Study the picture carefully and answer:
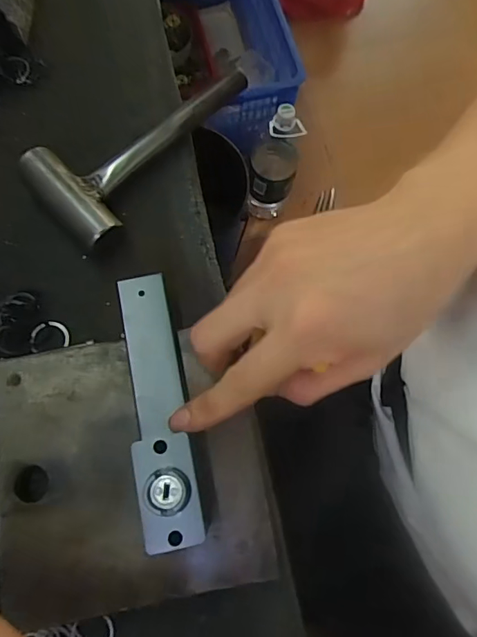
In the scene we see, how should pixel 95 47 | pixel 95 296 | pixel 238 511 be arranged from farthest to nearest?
pixel 95 47, pixel 95 296, pixel 238 511

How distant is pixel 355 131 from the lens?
3.955ft

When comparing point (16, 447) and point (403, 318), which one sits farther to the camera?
point (16, 447)

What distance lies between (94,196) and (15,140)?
9.0 cm

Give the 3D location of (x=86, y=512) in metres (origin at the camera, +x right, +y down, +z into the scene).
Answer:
(-0.085, 0.108, 0.275)

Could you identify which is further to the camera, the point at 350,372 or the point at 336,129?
the point at 336,129

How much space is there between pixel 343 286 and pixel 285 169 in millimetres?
893

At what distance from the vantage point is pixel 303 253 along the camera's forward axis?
0.231 m

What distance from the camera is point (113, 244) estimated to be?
13.13 inches

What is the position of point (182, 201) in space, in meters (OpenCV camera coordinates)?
(-0.039, -0.081, 0.344)

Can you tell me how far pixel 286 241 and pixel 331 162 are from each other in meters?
1.013

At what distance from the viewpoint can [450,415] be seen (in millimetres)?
318

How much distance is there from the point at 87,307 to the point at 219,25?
1.140 metres

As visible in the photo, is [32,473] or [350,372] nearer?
[350,372]

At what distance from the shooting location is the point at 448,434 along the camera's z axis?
12.74 inches

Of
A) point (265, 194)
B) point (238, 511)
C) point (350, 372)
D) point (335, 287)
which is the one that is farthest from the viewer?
point (265, 194)

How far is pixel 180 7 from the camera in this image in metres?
1.136

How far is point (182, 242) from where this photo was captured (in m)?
0.338

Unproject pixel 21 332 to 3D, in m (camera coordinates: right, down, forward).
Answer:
(-0.142, 0.009, 0.320)

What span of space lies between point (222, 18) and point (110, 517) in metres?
1.261

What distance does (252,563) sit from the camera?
26.8 cm

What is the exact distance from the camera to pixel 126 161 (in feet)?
1.088

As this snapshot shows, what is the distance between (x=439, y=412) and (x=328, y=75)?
1.244m
